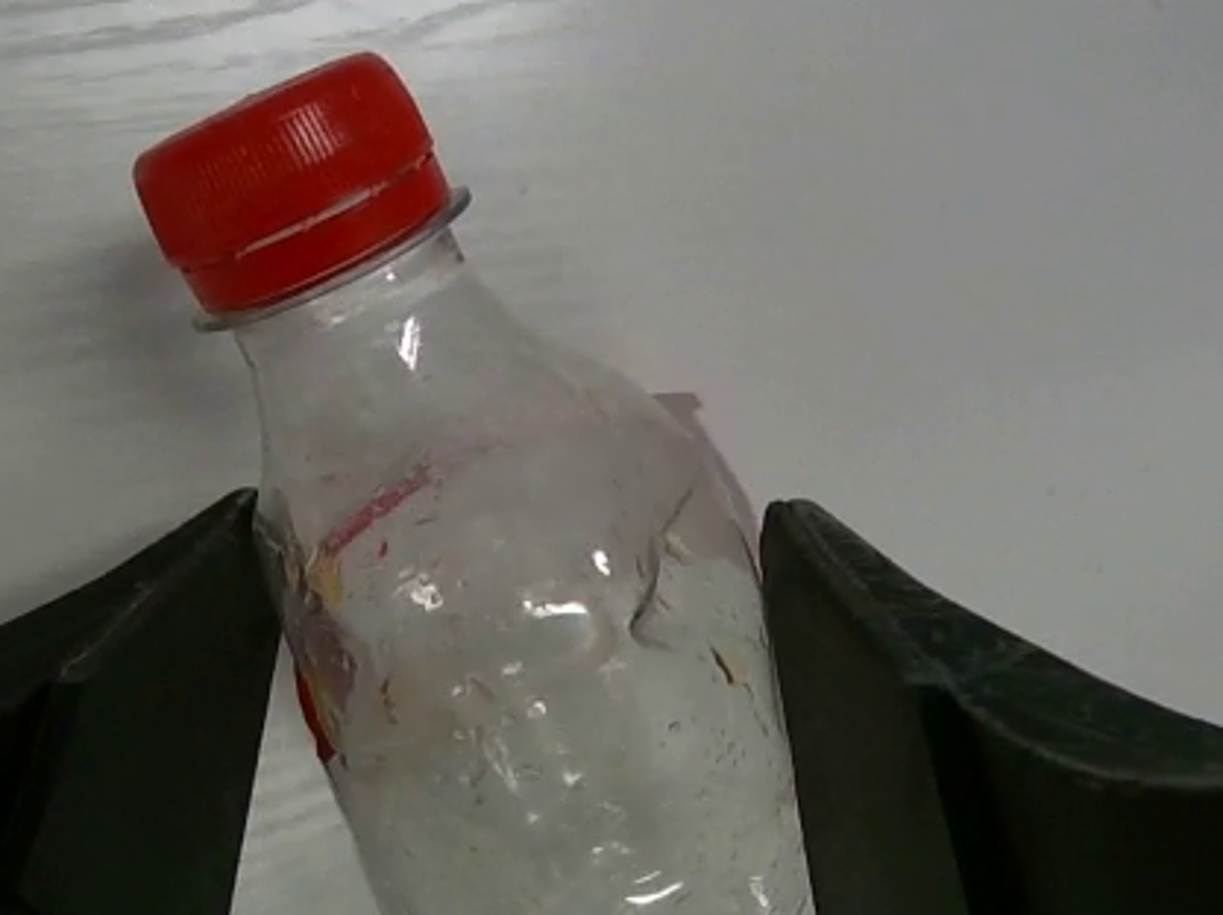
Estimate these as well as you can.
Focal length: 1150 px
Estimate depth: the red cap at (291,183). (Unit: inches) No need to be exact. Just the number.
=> 5
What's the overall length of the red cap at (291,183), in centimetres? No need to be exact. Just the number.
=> 3
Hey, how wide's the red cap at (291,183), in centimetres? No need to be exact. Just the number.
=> 2
